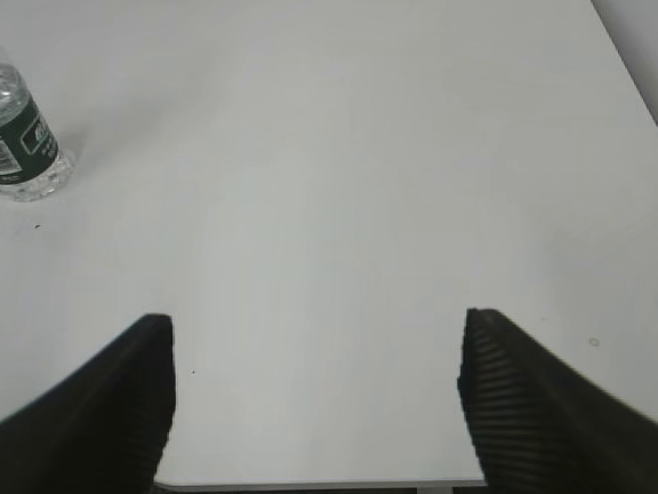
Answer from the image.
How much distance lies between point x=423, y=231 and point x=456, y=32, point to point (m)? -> approx. 0.259 meters
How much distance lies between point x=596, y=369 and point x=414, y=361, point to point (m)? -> approx. 0.116 meters
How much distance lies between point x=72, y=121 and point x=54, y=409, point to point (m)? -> approx. 0.465 meters
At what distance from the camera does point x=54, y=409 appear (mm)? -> approx. 81 millimeters
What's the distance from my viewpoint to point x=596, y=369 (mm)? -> approx. 363 millimeters
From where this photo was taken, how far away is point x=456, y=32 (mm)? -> approx. 570 millimeters
